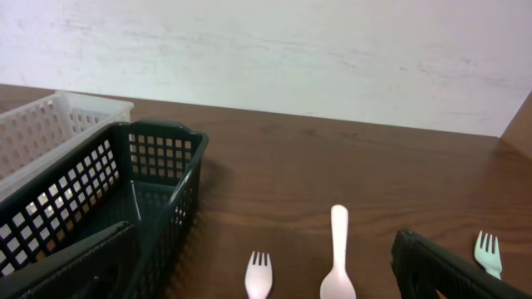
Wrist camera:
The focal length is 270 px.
Prompt: How far does the black basket located at <125, 178> sit from the gripper fingertips?
[A] 1275 mm
[B] 635 mm
[C] 316 mm
Response: C

Prompt: Left or right of the claw is the white basket located at <45, 127>?
[A] left
[B] right
Response: A

Prompt: What is the depth gap between the gripper fingertips and the white basket located at <45, 127>, along the approach direction only?
[A] 148 mm
[B] 267 mm
Response: B

